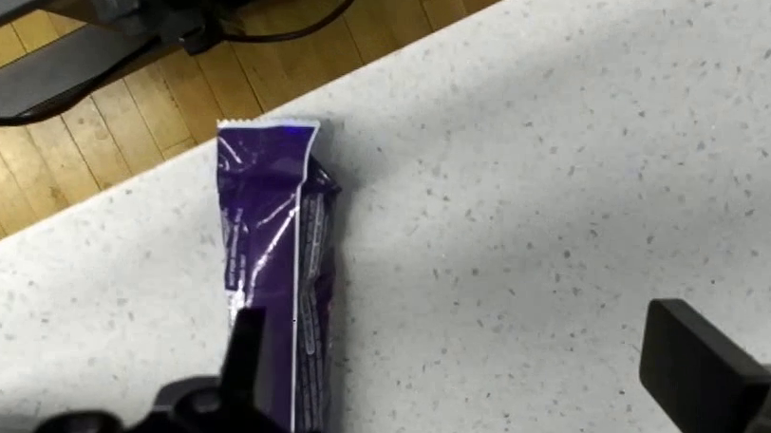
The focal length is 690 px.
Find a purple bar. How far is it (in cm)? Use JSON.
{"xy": [270, 221], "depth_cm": 22.7}
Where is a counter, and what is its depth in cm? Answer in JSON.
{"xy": [569, 204], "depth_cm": 25.4}
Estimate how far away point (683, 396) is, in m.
0.14
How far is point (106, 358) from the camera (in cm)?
26.6
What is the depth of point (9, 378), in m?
0.27
